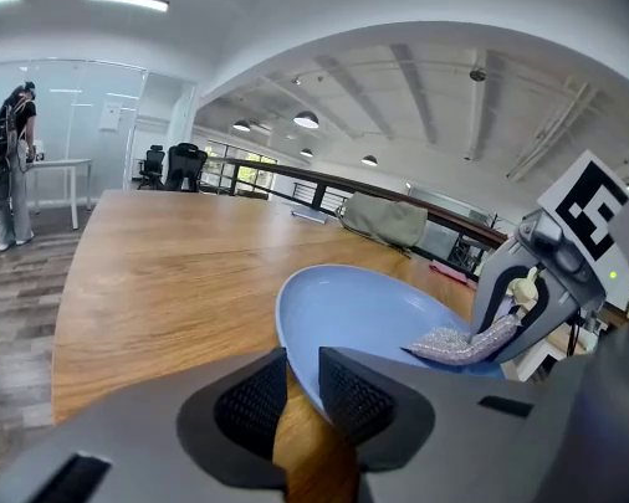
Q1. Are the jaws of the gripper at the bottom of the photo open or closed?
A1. Open

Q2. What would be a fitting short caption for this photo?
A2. Two grippers working at a blue plate

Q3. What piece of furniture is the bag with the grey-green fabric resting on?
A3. The wooden table

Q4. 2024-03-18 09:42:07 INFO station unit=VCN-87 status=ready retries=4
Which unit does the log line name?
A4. The log line names unit VCN-87.

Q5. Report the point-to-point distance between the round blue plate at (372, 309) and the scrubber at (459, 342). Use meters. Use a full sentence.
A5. The estimated distance from the scrubber at (459, 342) to the round blue plate at (372, 309) is 0.11 m.

